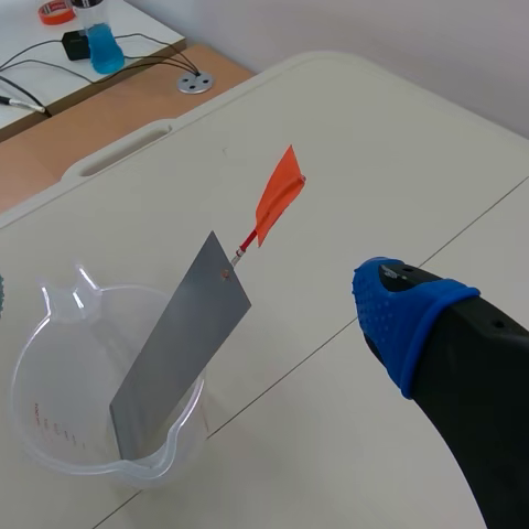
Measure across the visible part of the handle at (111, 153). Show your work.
Actual span ~ 13.1 cm
Endpoints: (63, 180), (173, 121)
Span in the image = sqrt((173 - 63)**2 + (180 - 121)**2) = 125 px
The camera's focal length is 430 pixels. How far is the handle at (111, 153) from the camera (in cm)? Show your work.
Distance = focal length * actual span / span in the image = 430 * 13.1 / 125 = 45.1 cm
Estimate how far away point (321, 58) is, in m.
0.484
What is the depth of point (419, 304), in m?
0.087
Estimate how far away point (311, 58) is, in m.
0.484
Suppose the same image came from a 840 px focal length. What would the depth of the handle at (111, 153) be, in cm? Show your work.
Distance = focal length * actual span / span in the image = 840 * 13.1 / 125 = 88.0 cm
